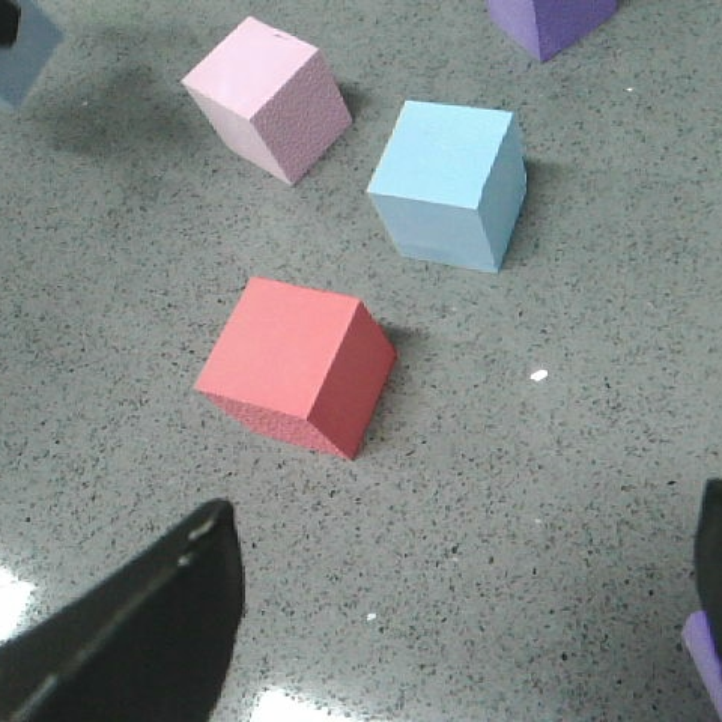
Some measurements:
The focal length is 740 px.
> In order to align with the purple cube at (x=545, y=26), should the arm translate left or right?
right
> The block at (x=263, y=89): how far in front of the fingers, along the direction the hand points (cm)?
34.3 centimetres
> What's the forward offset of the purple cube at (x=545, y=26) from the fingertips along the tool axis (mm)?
386 millimetres
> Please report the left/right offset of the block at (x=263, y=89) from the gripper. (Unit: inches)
left by 4.6 inches
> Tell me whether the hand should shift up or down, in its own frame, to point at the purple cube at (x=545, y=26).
up
